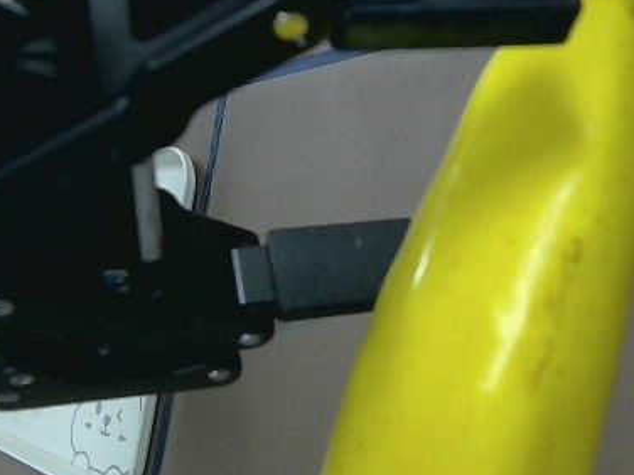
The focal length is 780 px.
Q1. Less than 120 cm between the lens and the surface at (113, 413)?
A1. yes

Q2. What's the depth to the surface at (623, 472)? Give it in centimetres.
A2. 30.9 cm

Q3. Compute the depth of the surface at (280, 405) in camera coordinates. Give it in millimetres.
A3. 468 mm

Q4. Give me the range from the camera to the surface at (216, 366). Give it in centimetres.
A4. 19.5 cm

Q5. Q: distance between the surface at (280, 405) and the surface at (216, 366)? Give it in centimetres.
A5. 28.1 cm

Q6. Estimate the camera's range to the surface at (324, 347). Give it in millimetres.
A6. 450 mm

